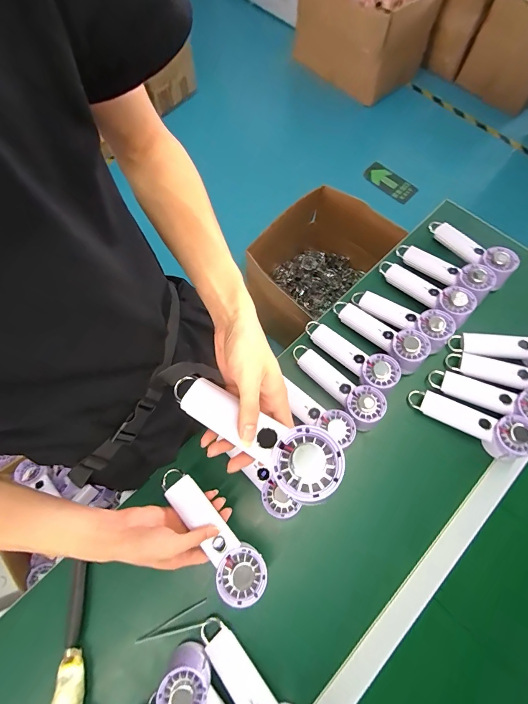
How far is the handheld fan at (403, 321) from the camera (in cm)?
65.9
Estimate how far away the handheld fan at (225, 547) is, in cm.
45.5
